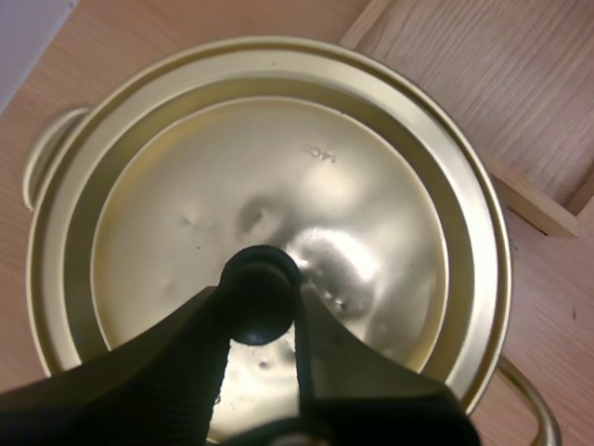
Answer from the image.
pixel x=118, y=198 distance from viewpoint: 0.146 m
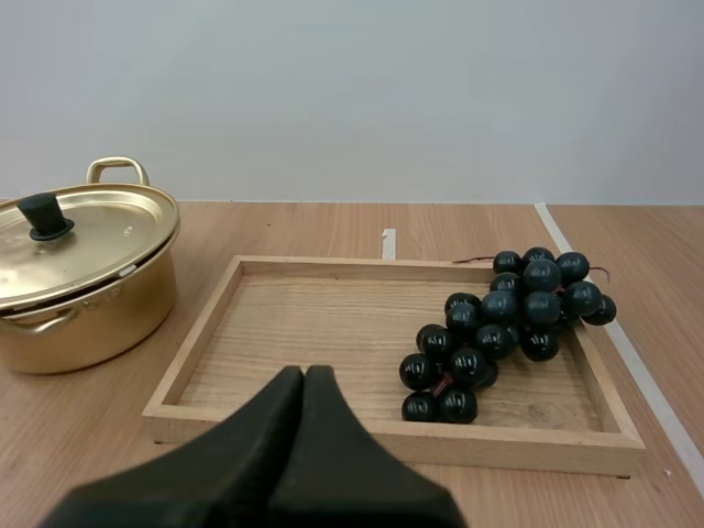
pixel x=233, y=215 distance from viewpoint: 0.469 m
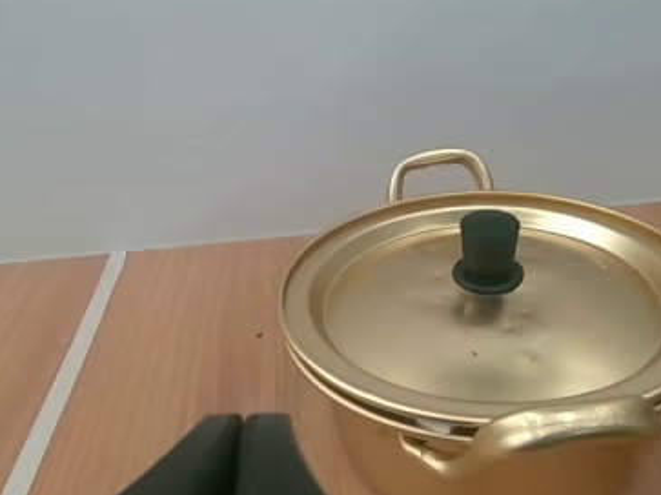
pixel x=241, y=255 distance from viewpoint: 0.481 m
